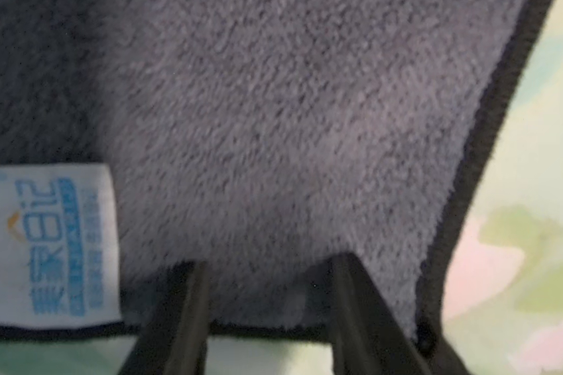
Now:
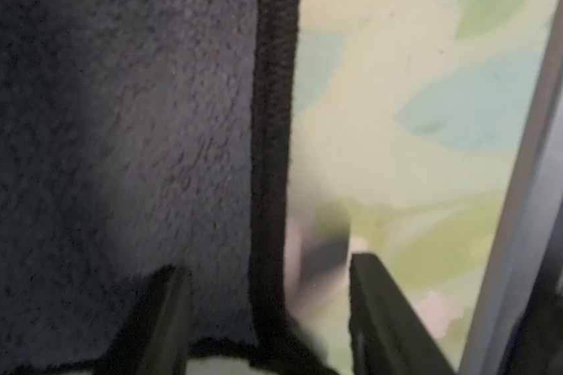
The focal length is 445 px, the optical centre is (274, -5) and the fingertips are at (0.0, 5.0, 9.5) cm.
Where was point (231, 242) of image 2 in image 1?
[421, 227]
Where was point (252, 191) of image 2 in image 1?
[454, 180]
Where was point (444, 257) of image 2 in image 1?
out of view
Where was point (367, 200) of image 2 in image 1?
[538, 211]
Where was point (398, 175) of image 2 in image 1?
out of view
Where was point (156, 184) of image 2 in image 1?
[376, 156]
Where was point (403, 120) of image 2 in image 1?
out of view
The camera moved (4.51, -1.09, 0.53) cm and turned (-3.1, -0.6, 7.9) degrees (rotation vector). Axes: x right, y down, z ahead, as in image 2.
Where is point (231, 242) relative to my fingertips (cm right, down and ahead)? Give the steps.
Match in image 1: (421, 227)
Lens distortion: small
Corrected for the turn = (421, 227) rotated by (3.1, 0.6, -7.9) degrees = (451, 176)
Disparity in x = 451 − 231 = 220 px
Pixels from centre = 451 − 274 = 177 px
Depth = (focal length × move right − pixels from centre × move ahead) ÷ disparity = (445 × 4.51 − 177 × 0.53) ÷ 220 = (2006.95 − 93.81) ÷ 220 = 1913.14 ÷ 220 = 8.7 cm
Right of the camera ≈ -0.8 cm
Down from the camera ≈ 4.5 cm
From the fingertips = (right, down, depth) − fingertips = (-0.8, 4.5, 8.7) − (0.0, 5.0, 9.5) = (-0.8, -0.5, -0.8) cm
Between the fingers? yes
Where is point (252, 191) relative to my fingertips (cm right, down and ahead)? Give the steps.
Match in image 1: (454, 180)
Lens distortion: small
Corrected for the turn = (454, 180) rotated by (3.1, 0.6, -7.9) degrees = (478, 127)
Disparity in x = 478 − 252 = 226 px
Pixels from centre = 478 − 274 = 204 px
Depth = (focal length × move right − pixels from centre × move ahead) ÷ disparity = (445 × 4.51 − 204 × 0.53) ÷ 226 = (2006.95 − 108.12) ÷ 226 = 1898.83 ÷ 226 = 8.4 cm
Right of the camera ≈ -0.4 cm
Down from the camera ≈ 3.4 cm
From the fingertips = (right, down, depth) − fingertips = (-0.4, 3.4, 8.4) − (0.0, 5.0, 9.5) = (-0.4, -1.6, -1.1) cm
Between the fingers? no
